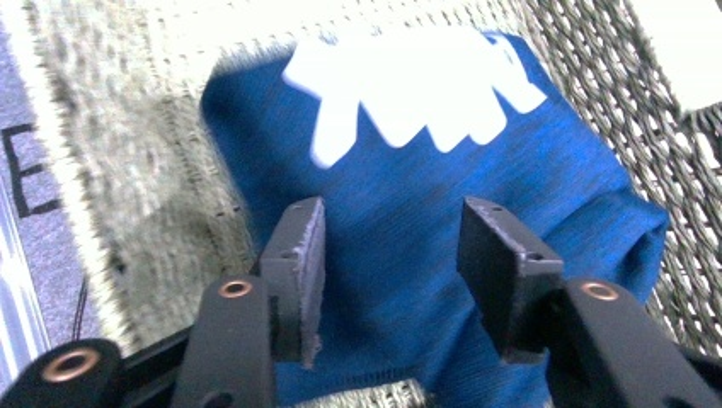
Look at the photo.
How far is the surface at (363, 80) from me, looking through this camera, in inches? Maybe 6.1 inches.
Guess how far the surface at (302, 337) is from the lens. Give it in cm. It's 7.6 centimetres away.
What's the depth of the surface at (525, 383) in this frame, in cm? 12.5 centimetres or so.
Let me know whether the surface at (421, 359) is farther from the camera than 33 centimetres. no
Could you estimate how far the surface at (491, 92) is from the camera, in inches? It's about 6.7 inches away.
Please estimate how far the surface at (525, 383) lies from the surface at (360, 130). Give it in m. It's about 0.108 metres.
